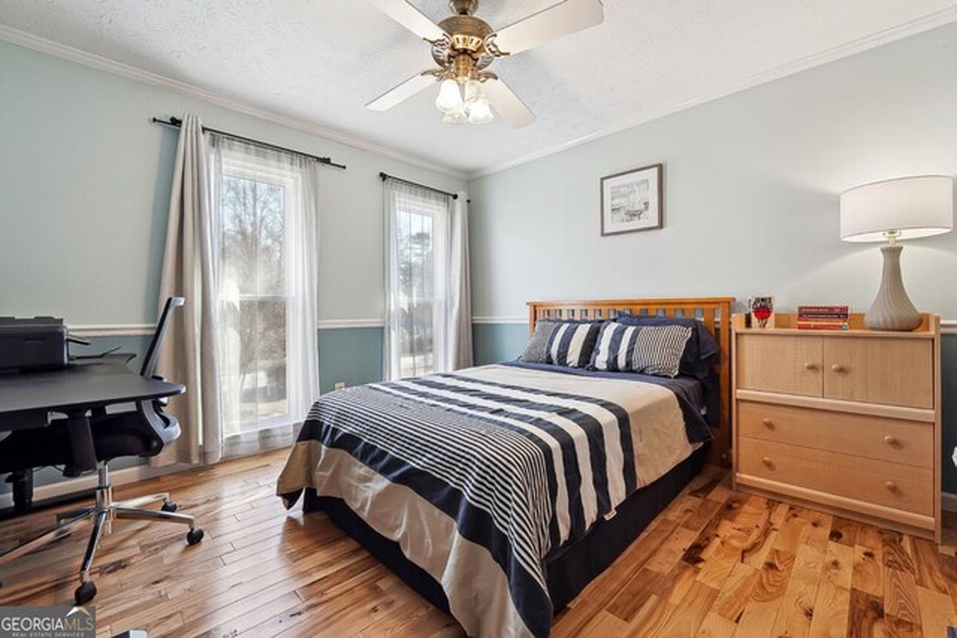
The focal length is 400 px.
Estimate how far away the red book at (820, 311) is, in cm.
213.7
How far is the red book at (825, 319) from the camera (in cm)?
214.1
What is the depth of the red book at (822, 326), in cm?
214.1
